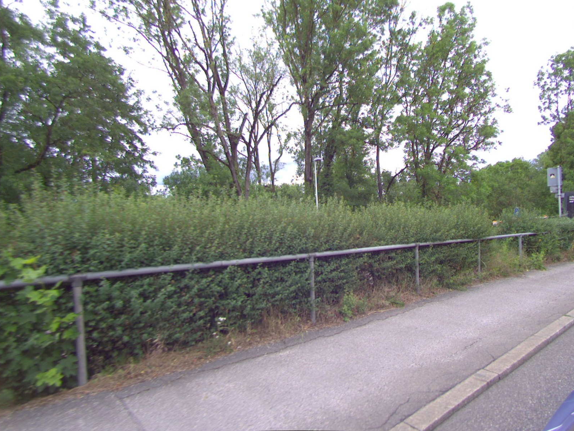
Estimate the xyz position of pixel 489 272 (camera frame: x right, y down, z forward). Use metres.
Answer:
(4.70, 1.27, 8.08)

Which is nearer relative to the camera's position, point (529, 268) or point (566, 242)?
point (529, 268)

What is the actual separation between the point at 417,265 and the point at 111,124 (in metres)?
15.8

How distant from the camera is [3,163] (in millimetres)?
20014

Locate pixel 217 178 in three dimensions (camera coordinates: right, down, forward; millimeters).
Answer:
(-4567, -2352, 23604)

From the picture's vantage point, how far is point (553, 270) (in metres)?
8.88

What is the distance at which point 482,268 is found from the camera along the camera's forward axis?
7594 millimetres

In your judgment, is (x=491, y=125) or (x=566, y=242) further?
(x=491, y=125)

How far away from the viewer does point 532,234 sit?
993 centimetres

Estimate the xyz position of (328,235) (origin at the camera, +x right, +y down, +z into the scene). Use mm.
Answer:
(576, 267, 4919)

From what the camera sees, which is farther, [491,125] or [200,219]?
[491,125]

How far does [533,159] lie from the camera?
77.1 metres

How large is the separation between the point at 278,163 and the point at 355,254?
1245 inches

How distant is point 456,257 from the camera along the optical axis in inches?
283

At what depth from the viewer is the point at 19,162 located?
17.1 m

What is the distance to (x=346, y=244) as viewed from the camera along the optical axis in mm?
5005

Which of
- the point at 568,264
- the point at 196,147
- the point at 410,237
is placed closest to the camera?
the point at 410,237

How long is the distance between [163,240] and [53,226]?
3.13 feet

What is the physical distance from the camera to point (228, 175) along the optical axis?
23.8m

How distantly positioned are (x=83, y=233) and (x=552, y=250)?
12.5 metres

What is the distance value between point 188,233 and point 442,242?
202 inches

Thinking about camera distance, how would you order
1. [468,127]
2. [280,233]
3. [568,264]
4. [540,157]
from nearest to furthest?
[280,233] → [568,264] → [468,127] → [540,157]

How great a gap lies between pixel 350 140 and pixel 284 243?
19.1 meters
